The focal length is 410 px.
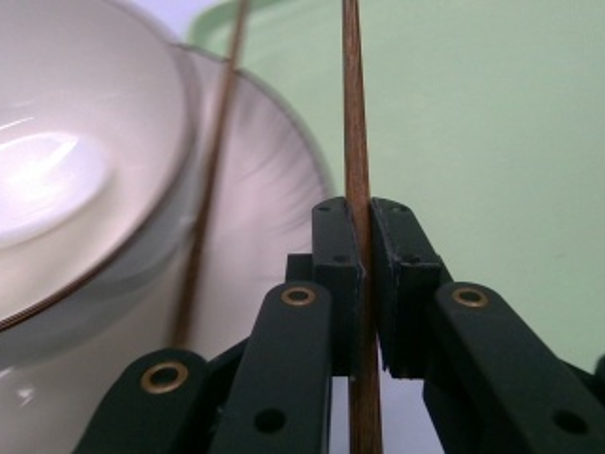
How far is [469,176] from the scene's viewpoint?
192 millimetres

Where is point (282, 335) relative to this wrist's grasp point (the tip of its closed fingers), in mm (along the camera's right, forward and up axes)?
(-17, -48, -15)

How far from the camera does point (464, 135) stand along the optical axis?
0.203 m

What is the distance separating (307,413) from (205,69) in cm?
16.1

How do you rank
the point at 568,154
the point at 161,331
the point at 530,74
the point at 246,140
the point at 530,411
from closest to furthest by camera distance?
the point at 530,411 → the point at 161,331 → the point at 246,140 → the point at 568,154 → the point at 530,74

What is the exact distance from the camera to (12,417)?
0.421 feet

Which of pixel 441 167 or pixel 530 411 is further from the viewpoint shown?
pixel 441 167

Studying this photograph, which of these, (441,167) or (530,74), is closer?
(441,167)

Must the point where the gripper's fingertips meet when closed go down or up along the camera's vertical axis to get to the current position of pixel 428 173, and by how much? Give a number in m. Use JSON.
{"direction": "up", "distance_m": 0.027}

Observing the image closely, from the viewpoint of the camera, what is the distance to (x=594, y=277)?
17.1 cm

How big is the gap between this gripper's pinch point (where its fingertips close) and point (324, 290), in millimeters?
39

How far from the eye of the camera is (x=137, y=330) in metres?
0.143

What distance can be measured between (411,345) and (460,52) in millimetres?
208

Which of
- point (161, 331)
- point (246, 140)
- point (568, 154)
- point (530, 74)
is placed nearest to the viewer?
point (161, 331)

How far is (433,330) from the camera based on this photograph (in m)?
0.071

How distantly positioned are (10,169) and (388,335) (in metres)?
0.140

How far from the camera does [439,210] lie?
7.15 inches

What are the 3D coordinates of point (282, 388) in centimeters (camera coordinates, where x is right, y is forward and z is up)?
(-0.3, 5.3, -2.1)

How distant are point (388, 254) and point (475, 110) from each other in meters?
0.163

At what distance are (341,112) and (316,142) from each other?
2.3 centimetres

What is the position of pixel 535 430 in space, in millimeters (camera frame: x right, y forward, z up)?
(26, 45, -23)

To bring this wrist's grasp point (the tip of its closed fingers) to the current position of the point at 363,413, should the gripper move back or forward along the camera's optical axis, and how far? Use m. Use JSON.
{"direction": "back", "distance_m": 0.031}

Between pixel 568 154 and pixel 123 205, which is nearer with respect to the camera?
pixel 123 205

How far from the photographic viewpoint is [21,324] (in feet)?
0.253

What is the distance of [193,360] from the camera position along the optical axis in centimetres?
6.2

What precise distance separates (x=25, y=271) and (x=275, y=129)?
0.101 meters

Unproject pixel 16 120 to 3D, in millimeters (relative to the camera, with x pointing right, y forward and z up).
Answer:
(-101, 147, 38)
